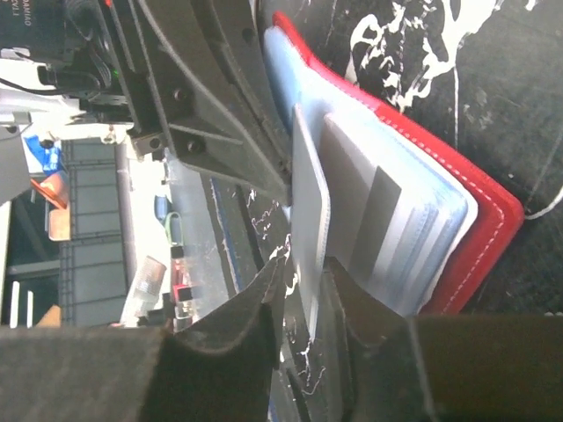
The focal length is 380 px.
[INFO] pixel (x=40, y=229) distance from lens (centimeters): 261
[INFO] pixel (x=408, y=138) camera distance (centimeters): 12
[INFO] pixel (x=285, y=38) z distance from camera (centimeters): 17
